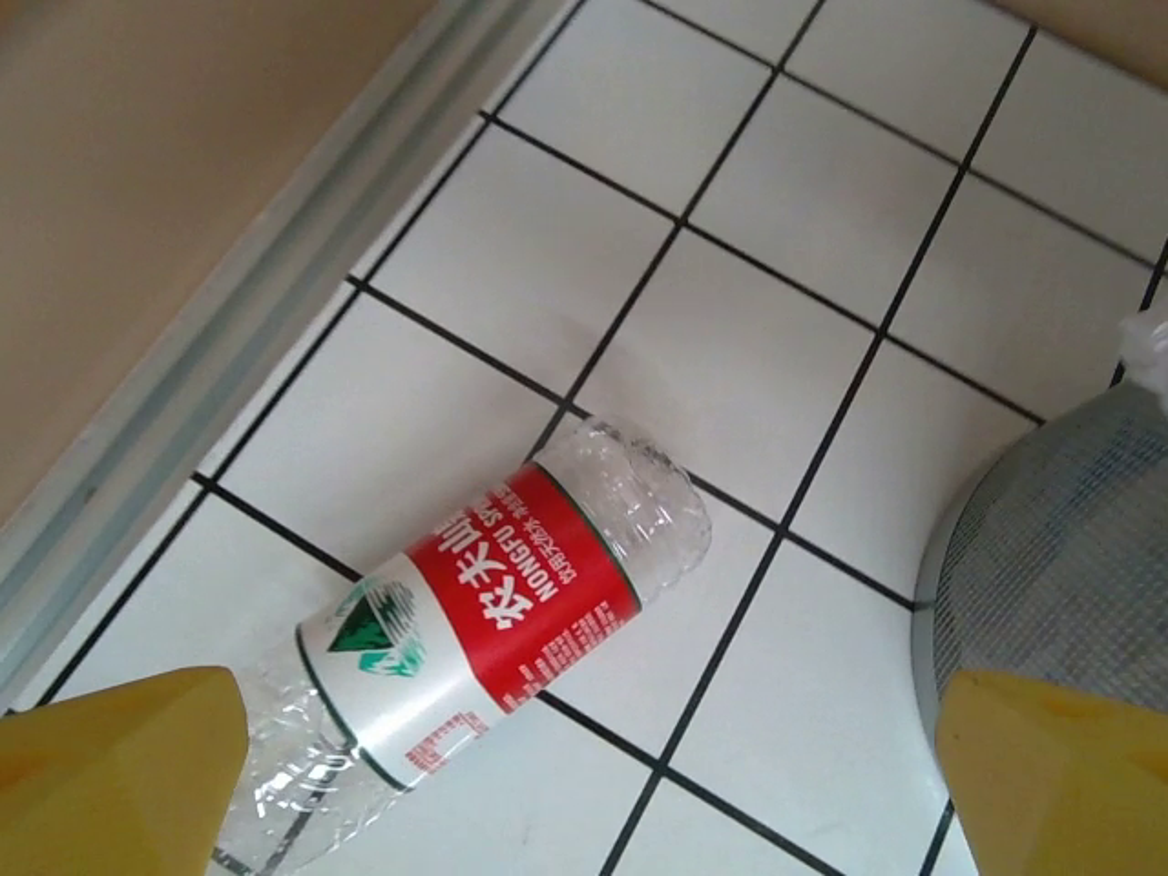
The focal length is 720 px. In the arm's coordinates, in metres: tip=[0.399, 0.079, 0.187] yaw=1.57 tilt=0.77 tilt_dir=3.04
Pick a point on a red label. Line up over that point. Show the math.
Red label: pixel (530, 584)
Spot straight below the gripper: (546, 682)
Offset right in the picture: about -0.006 m
Offset up in the picture: about 0.027 m
Picture right, in the arm's axes = (cos(yaw), sin(yaw)) = (cos(1.57), sin(1.57)) = (0.001, 1.000)
Picture up, in the arm's axes = (-sin(yaw), cos(yaw)) = (-1.000, 0.001)
Move = offset right * picture right + offset up * picture up = -0.006 * (0.001, 1.000) + 0.027 * (-1.000, 0.001) = (-0.027, -0.006) m
Target = tip + move = (0.399, 0.079) + (-0.027, -0.006) = (0.372, 0.073) m
Distance to move = sqrt((-0.027)^2 + (-0.006)^2) = 0.028 m
Lined up before moving (within 0.02 m)? 0.028 >= 0.02, so no
